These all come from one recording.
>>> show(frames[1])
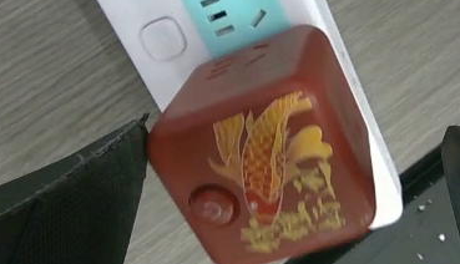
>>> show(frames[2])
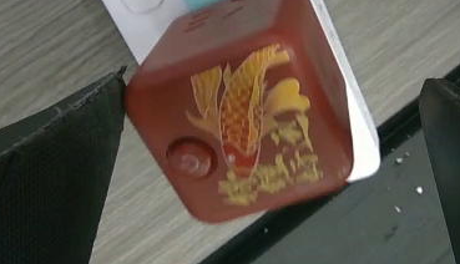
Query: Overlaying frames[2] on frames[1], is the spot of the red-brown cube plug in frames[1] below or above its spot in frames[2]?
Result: below
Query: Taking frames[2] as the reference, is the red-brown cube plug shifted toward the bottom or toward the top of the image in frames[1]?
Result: toward the bottom
